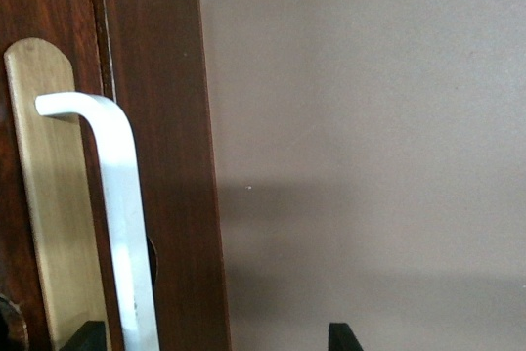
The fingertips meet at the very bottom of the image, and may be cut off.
How far should you strafe to line up with the handle at x=108, y=121? Reply in plain English. The lateral move that lines the hand up with the handle at x=108, y=121 is 3.5 centimetres to the left.
As seen by the hand camera, should the hand move up or down to line up on the handle at x=108, y=121? Reply in plain English. To point right at the handle at x=108, y=121, the image-frame shift for the gripper is up.
